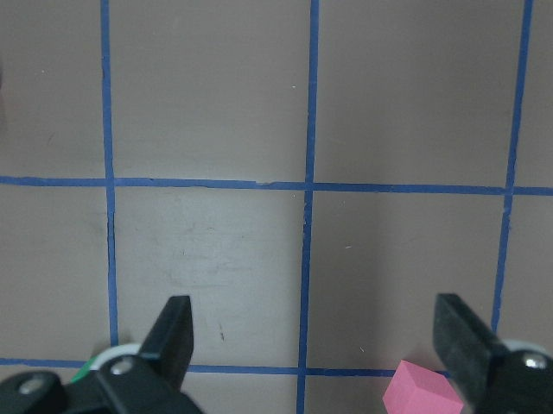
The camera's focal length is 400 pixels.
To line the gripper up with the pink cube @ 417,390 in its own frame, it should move 13.2 centimetres to the right and 22.3 centimetres down.
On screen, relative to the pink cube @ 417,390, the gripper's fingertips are higher.
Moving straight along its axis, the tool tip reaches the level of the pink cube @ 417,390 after 25.1 centimetres.
